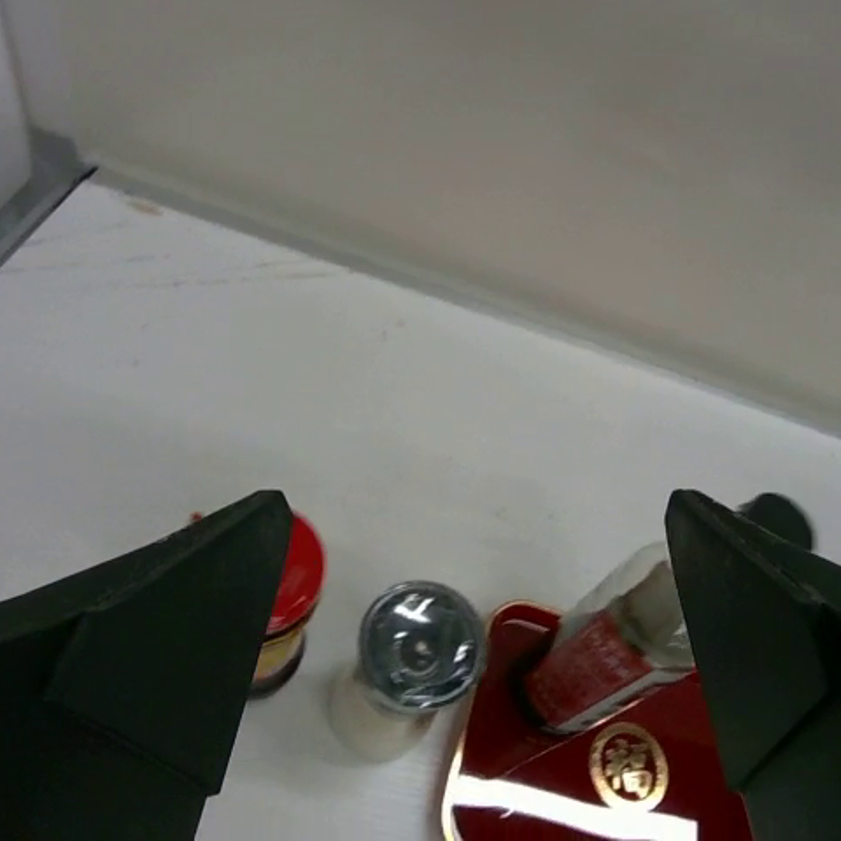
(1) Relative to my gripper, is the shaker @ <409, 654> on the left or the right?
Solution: left
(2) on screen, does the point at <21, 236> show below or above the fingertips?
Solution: above
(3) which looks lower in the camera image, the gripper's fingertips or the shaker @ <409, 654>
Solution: the shaker @ <409, 654>
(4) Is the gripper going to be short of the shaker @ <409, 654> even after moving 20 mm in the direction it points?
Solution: yes
